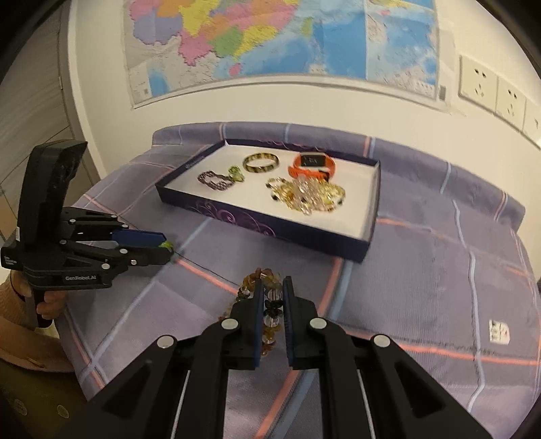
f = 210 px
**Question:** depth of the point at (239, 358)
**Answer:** Around 6 centimeters

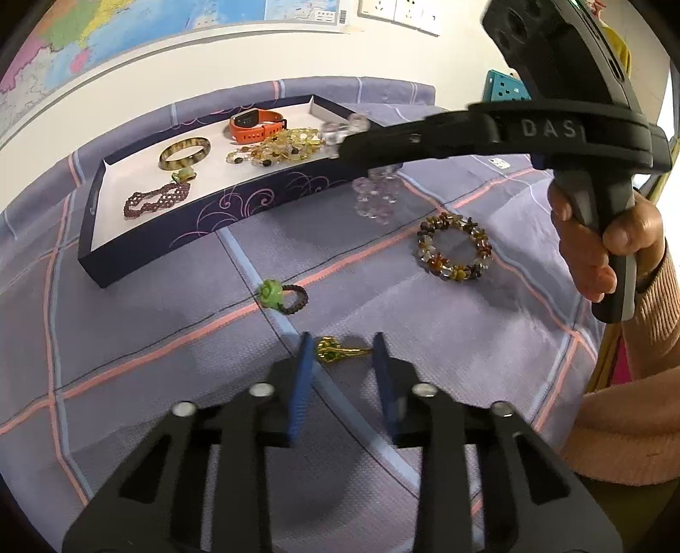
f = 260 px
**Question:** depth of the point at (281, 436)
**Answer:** Around 7 centimeters

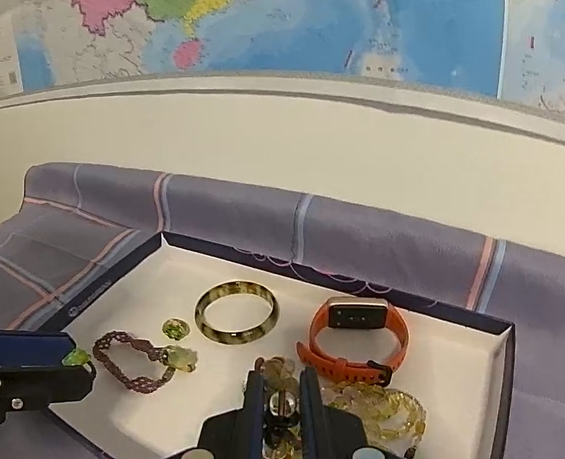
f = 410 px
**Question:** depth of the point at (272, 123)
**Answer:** Around 36 centimeters

